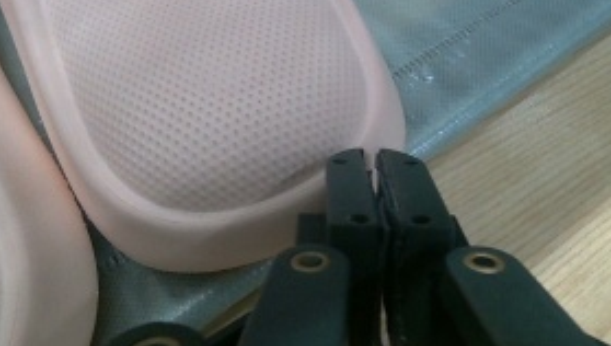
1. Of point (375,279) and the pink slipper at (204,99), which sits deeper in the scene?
the pink slipper at (204,99)
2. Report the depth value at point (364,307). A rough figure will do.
8 centimeters
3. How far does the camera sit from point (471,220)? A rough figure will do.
13 centimeters
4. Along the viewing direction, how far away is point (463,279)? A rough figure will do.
7 centimeters
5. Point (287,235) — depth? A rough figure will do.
10 centimeters
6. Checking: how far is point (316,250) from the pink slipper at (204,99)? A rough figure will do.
5 centimeters
